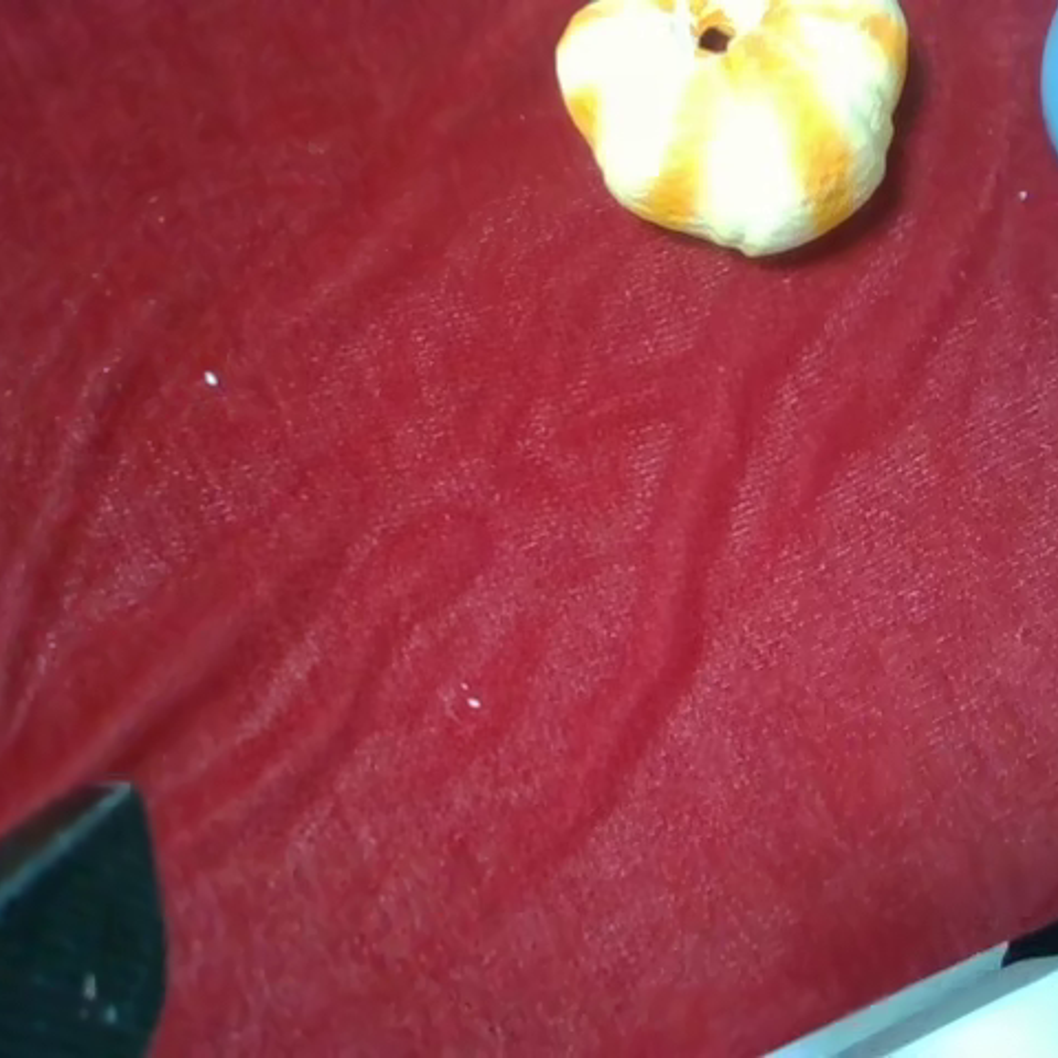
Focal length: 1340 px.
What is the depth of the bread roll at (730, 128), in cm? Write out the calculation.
Actual size ≈ 9.5 cm
Opposite edges: (578, 128), (891, 128)
Apparent size = 891 - 578 = 313 px
Depth = focal length * actual size / apparent size = 1340 * 9.5 / 313 = 40.7 cm
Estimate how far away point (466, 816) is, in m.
0.400
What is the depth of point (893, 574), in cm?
41.9
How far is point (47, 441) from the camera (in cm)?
40.9
